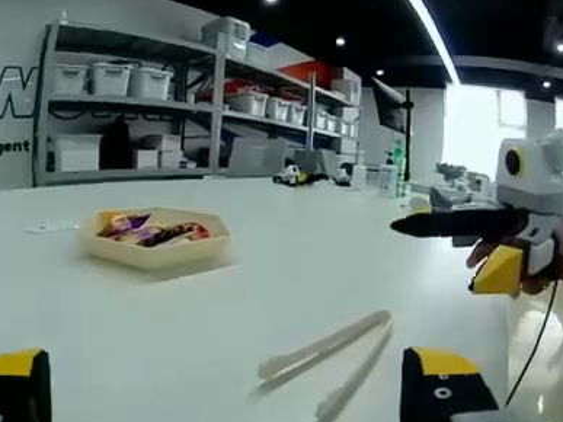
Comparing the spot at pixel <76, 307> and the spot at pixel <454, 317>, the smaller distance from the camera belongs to the spot at pixel <76, 307>.
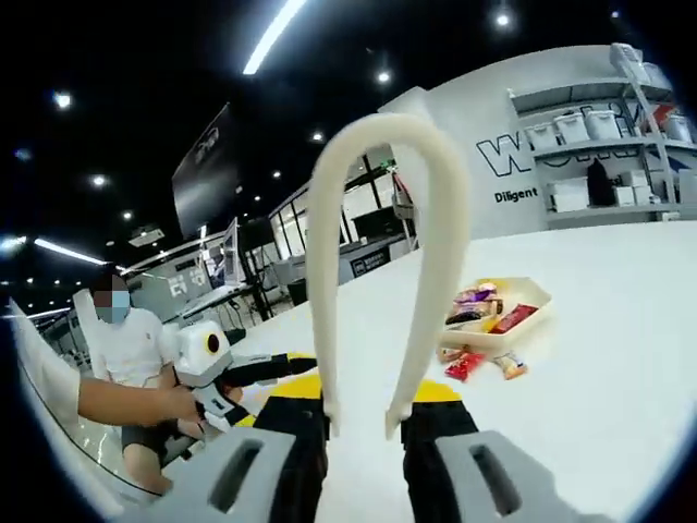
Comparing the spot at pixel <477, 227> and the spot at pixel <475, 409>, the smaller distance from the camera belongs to the spot at pixel <475, 409>.
